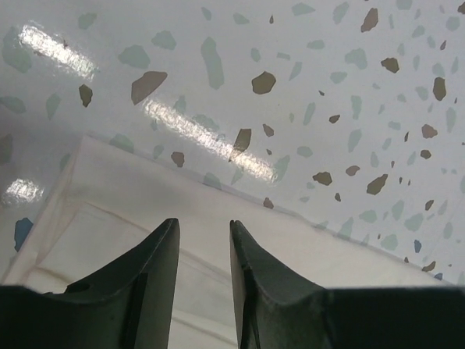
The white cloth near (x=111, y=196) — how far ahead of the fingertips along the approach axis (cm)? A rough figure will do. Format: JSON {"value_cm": 4}
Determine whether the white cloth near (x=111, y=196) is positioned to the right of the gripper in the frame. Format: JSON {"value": false}
